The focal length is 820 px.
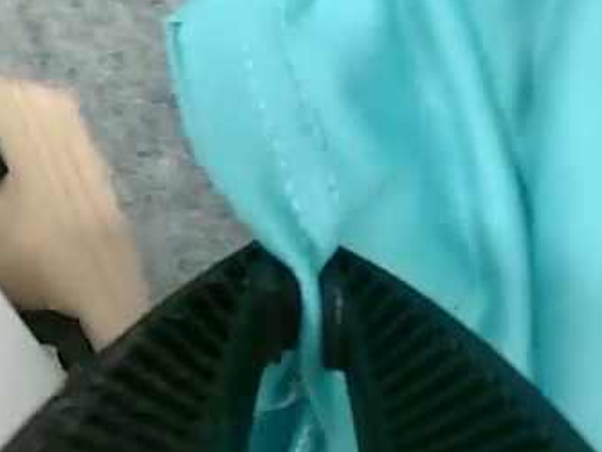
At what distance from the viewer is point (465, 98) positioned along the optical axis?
5.33 inches

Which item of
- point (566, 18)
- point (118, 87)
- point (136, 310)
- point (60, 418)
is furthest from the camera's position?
point (136, 310)

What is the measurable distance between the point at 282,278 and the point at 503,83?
5.1 centimetres

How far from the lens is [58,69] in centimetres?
15.7

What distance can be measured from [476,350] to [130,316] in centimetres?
10.9

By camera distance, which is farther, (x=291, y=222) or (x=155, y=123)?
(x=155, y=123)

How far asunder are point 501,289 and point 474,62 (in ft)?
0.14

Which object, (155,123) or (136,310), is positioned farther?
(136,310)

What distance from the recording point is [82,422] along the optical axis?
9.4 centimetres

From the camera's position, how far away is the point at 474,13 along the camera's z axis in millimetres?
130

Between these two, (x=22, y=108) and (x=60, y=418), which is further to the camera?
(x=22, y=108)

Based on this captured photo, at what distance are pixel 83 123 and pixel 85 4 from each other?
0.03 m

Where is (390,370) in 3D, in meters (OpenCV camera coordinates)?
(0.011, 0.018, 0.102)

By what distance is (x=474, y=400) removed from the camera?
9.6cm

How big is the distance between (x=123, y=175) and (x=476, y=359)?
3.69 inches

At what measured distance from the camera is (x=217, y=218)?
0.17 m

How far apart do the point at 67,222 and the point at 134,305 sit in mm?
25

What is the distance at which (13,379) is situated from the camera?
0.553ft

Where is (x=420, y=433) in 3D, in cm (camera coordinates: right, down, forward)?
(1.3, 2.3, 9.3)

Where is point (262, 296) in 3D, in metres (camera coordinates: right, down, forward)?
(-0.005, 0.010, 0.117)

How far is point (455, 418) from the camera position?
9.4 cm

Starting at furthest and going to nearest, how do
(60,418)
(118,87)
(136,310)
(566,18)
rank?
(136,310) > (118,87) > (566,18) > (60,418)

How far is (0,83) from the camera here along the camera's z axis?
16.3 cm
